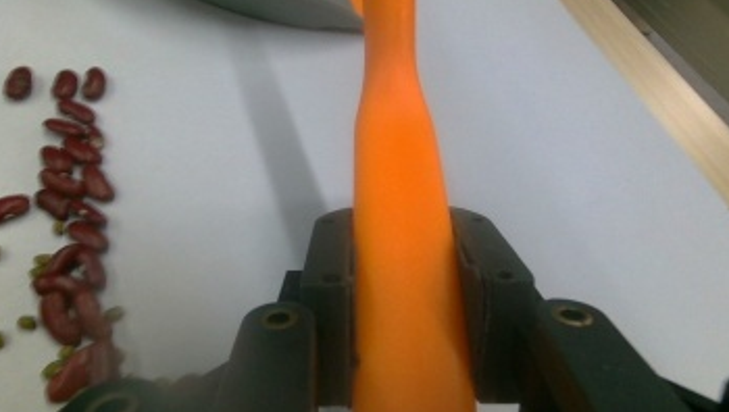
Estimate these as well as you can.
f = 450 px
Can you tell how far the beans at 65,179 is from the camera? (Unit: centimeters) 15.7 centimeters.
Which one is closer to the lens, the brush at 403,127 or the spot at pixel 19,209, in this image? The brush at 403,127.
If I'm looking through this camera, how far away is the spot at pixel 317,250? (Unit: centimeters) 8.7 centimeters.
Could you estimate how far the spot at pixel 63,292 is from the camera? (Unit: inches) 5.3 inches.
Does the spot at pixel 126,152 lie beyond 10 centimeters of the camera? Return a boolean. True
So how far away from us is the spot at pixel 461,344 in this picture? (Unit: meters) 0.078 meters.
